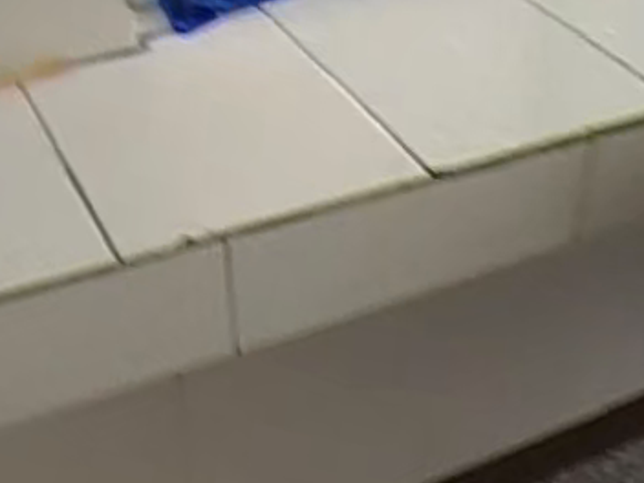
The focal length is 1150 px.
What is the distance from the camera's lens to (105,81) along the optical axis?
1090 mm

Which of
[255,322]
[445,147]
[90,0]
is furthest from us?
[445,147]

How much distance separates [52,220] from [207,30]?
9.18 inches

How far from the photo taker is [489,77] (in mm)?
1304

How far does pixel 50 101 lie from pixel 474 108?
49.2 centimetres

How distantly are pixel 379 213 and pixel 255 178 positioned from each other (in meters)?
0.304

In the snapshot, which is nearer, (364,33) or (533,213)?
(533,213)

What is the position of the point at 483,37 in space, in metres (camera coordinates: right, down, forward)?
(0.182, -0.230, 1.285)

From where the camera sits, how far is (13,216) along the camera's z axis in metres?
1.034

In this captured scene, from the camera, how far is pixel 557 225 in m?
0.999

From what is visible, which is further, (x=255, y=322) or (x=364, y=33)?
(x=364, y=33)

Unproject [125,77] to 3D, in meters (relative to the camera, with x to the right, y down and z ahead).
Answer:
(-0.184, -0.154, 1.100)

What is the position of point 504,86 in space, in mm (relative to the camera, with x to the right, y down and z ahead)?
(209, -178, 1310)

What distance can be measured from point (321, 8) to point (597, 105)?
1.123 ft

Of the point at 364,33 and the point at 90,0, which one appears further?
the point at 364,33

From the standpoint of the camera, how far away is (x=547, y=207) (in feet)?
3.229

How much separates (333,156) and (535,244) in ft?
0.917

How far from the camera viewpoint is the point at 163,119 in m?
1.133

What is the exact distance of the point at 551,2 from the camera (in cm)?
125.6

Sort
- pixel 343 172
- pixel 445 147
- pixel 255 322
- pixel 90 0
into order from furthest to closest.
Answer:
pixel 445 147, pixel 343 172, pixel 90 0, pixel 255 322

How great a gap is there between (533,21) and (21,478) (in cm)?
82.3

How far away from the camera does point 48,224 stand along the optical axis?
1.053 metres

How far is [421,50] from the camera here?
1.278 m
